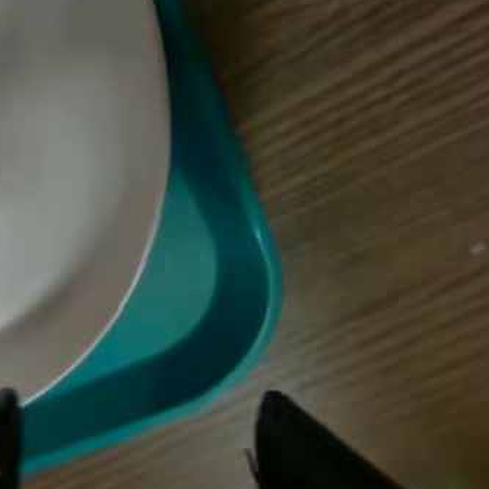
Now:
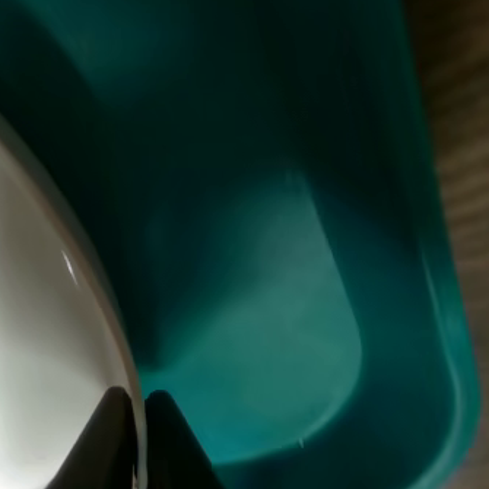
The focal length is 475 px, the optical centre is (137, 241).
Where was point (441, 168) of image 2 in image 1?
[246, 130]
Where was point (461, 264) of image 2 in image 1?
[270, 193]
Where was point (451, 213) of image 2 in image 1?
[258, 159]
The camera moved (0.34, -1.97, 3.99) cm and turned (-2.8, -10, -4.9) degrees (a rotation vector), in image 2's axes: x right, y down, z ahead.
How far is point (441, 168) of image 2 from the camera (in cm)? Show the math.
Match in image 1: (246, 130)
Lens distortion: small
Corrected for the turn = (246, 130) rotated by (2.8, 10, 4.9) degrees = (351, 112)
Shift in x = 351 - 441 = -90 px
Pixels from centre = 351 - 137 = 214 px
Depth = (focal length * move right - pixels from centre * move ahead) / shift = (475 * 0.34 - 214 * 3.99) / (-90) = (161.5 - 853.86) / (-90) = -692.36 / (-90) = 7.7 cm
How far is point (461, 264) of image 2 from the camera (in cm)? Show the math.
Match in image 1: (270, 193)
Lens distortion: small
Corrected for the turn = (270, 193) rotated by (2.8, 10, 4.9) degrees = (371, 181)
Shift in x = 371 - 461 = -90 px
Pixels from centre = 371 - 137 = 234 px
Depth = (focal length * move right - pixels from centre * move ahead) / shift = (475 * 0.34 - 234 * 3.99) / (-90) = (161.5 - 933.66) / (-90) = -772.16 / (-90) = 8.6 cm
